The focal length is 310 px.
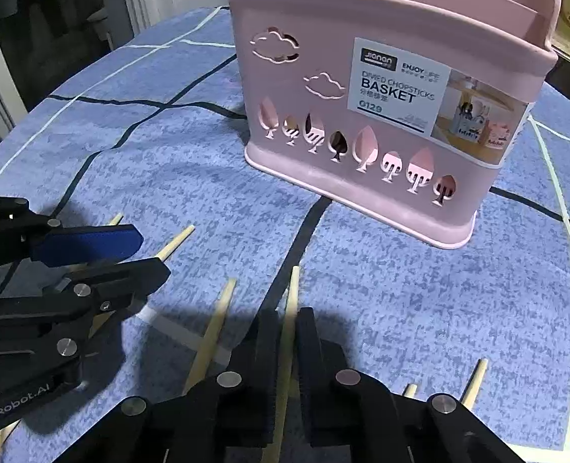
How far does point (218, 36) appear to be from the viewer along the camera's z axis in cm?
35.1

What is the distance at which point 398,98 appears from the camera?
10.9 cm

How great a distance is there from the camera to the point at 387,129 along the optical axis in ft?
0.41

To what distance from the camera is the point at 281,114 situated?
152 millimetres

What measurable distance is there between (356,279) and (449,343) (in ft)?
0.17

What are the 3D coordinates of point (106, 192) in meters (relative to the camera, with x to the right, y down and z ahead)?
(-0.116, -0.026, 0.177)

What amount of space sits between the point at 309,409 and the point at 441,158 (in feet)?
0.36

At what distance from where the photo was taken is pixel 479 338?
0.369 ft

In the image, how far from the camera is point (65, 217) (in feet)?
0.55

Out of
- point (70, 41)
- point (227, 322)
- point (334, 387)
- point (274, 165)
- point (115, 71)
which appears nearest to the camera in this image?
point (334, 387)

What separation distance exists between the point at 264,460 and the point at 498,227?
168mm

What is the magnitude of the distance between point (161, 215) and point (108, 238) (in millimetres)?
37

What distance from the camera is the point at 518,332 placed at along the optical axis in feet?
0.36

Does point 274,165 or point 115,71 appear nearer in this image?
point 274,165

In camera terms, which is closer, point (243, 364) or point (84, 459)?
point (84, 459)

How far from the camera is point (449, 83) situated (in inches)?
3.58

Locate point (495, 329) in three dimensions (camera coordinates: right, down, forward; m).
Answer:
(0.098, 0.045, 0.114)

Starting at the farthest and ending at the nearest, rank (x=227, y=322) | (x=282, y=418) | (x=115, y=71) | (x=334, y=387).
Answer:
1. (x=115, y=71)
2. (x=227, y=322)
3. (x=282, y=418)
4. (x=334, y=387)

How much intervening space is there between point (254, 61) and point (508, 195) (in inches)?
6.92

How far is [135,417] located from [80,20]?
11.836 ft

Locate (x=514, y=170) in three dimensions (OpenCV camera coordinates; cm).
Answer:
(17.0, -4.7, 18.0)

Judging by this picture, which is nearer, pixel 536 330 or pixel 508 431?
pixel 508 431

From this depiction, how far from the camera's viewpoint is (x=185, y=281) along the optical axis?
5.43 inches
